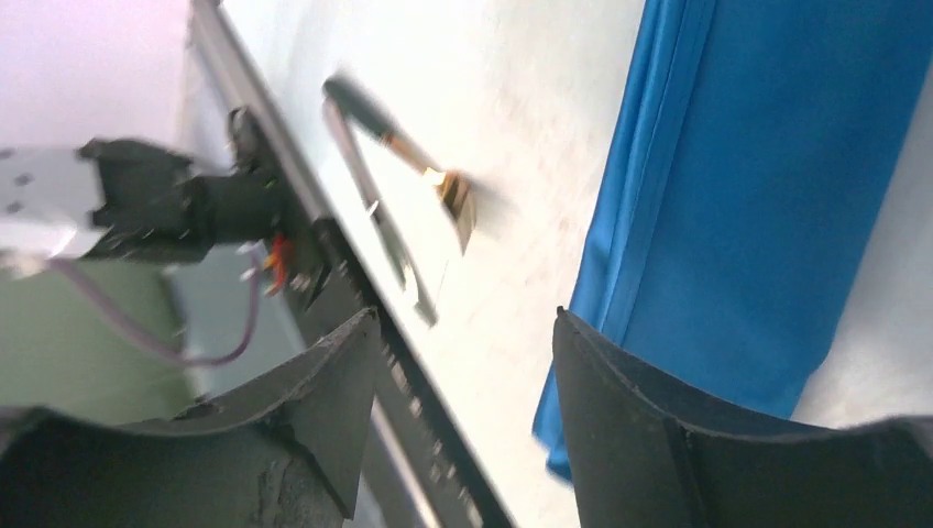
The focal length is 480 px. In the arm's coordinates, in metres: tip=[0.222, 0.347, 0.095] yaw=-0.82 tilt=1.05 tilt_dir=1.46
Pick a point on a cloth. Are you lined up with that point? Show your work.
Cloth: pixel (772, 88)
Going straight down, the gripper lands at: (586, 287)
Gap right in the picture: about 0.056 m
Gap up in the picture: about 0.071 m
Picture right, in the arm's axes = (cos(yaw), sin(yaw)) = (cos(-0.82), sin(-0.82)) = (0.682, -0.731)
Picture up, in the arm's axes = (-sin(yaw), cos(yaw)) = (0.731, 0.682)
Move = gap right * picture right + gap up * picture up = 0.056 * (0.682, -0.731) + 0.071 * (0.731, 0.682) = (0.090, 0.007) m
Goal = tip + move = (0.222, 0.347) + (0.090, 0.007) = (0.312, 0.354) m
Distance to move = sqrt(0.090^2 + 0.007^2) = 0.090 m
Lined up (within 0.02 m)? 0.090 >= 0.02, so no
